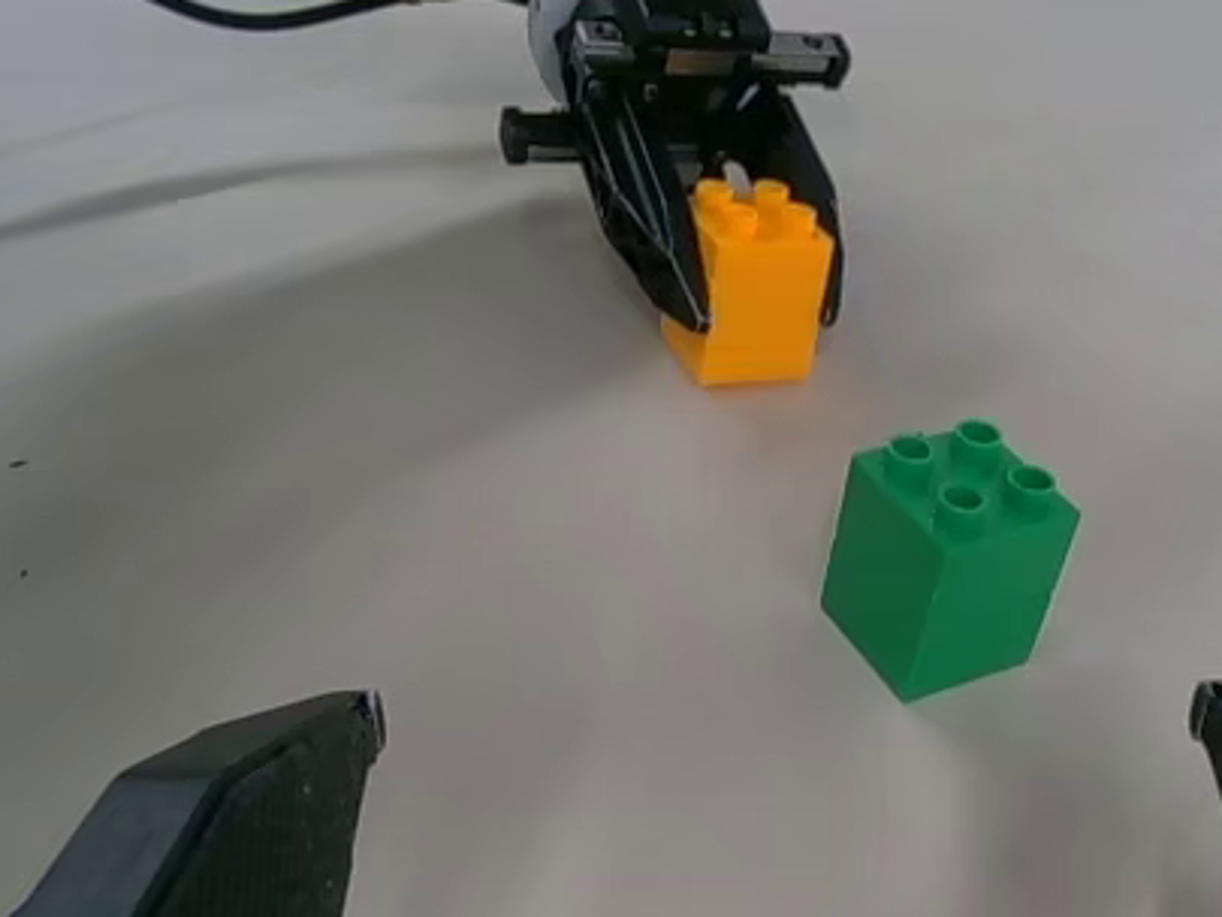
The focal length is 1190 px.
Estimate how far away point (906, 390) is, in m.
0.32
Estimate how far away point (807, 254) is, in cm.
28.5
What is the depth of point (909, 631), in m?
0.22
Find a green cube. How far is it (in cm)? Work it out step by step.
Position in the image: (954, 529)
Opposite edges: (837, 536), (1055, 586)
Size in the image = sqrt((1055 - 837)^2 + (586 - 536)^2) = 224 px
Real size ≈ 4.2 cm
Distance from the camera = focal length * real size / size in the image = 1190 * 4.2 / 224 = 22.3 cm
